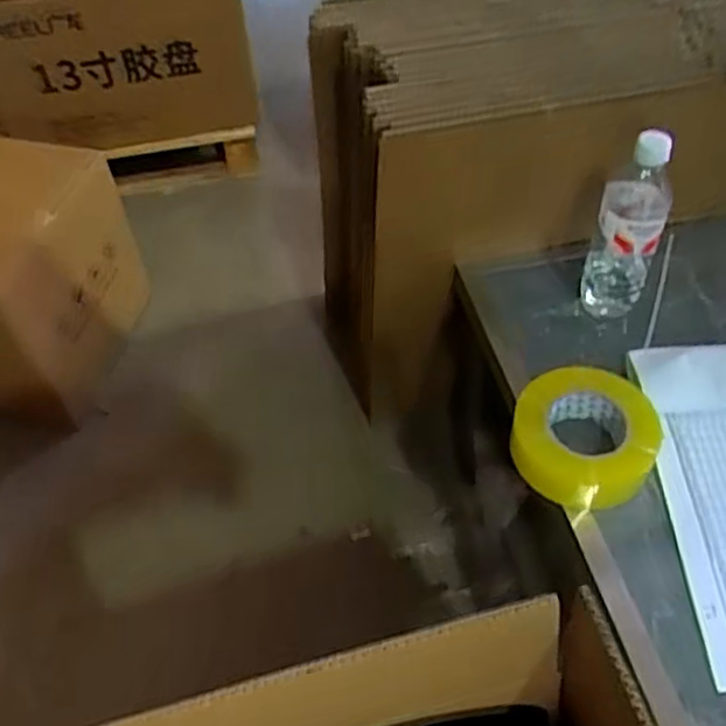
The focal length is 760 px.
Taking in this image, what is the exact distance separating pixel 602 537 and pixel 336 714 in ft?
0.975

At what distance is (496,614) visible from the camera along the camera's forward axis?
20.13 inches

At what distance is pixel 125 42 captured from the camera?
4.944 feet

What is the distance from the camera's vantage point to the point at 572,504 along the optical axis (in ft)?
2.414

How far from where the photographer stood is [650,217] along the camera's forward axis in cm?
76.3

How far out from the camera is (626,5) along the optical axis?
0.870 m

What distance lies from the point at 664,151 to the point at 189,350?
3.635ft

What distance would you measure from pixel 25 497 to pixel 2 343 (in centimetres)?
26.7

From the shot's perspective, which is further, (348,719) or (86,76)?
(86,76)

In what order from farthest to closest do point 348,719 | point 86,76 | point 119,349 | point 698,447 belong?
point 86,76 > point 119,349 > point 698,447 > point 348,719

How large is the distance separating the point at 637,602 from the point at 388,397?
2.089 feet

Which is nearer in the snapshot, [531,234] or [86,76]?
[531,234]

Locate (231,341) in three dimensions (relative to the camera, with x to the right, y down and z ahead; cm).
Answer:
(-27.4, -4.5, 158.1)

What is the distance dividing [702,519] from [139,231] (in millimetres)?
1328

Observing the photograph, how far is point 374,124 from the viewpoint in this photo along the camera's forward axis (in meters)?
0.759

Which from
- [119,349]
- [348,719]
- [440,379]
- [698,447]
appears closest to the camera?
[348,719]

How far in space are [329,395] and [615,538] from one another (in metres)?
0.915

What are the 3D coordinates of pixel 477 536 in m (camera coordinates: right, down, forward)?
(0.179, 0.270, 1.179)

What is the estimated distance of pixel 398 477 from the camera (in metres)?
1.262

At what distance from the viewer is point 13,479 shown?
1.269 meters

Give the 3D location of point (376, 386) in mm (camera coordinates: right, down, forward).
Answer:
(22, 40, 1262)

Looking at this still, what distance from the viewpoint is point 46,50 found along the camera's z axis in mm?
1488

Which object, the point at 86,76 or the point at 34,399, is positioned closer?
the point at 34,399
